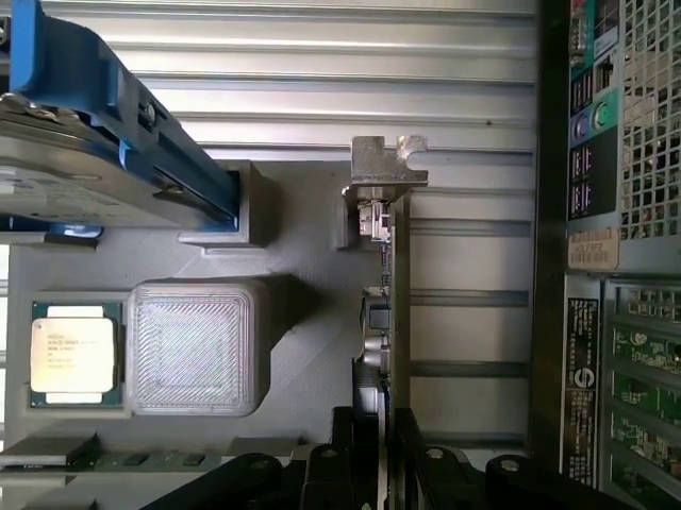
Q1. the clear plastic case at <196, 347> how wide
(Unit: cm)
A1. 2.8cm.

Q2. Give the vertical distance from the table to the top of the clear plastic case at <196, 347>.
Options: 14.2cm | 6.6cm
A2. 14.2cm

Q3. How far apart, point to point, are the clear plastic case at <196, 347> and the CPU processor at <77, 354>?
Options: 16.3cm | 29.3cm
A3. 16.3cm

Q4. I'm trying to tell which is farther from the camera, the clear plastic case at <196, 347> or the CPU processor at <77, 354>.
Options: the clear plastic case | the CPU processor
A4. the CPU processor

